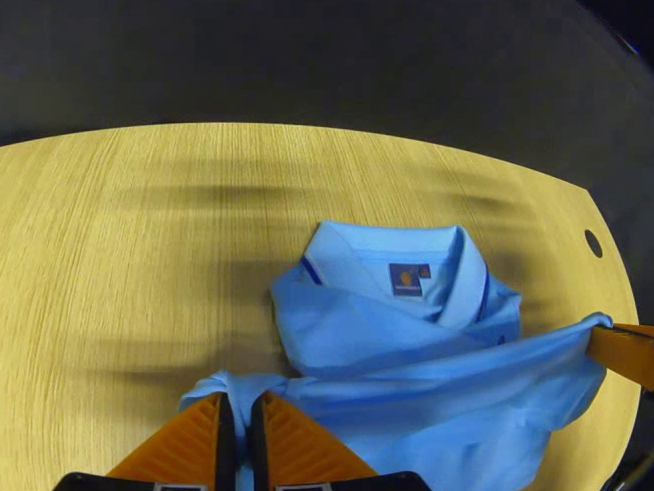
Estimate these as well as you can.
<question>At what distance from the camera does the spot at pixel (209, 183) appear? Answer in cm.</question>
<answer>Its depth is about 27.0 cm.</answer>
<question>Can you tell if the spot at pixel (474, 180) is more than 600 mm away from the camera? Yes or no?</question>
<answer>No</answer>
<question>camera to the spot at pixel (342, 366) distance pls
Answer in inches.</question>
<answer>7.5 in from the camera.</answer>
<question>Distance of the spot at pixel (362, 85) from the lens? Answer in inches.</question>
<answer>Around 11.9 in.</answer>
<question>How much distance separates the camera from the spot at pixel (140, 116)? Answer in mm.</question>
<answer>Roughly 280 mm from the viewpoint.</answer>
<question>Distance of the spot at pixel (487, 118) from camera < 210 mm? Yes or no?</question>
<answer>No</answer>
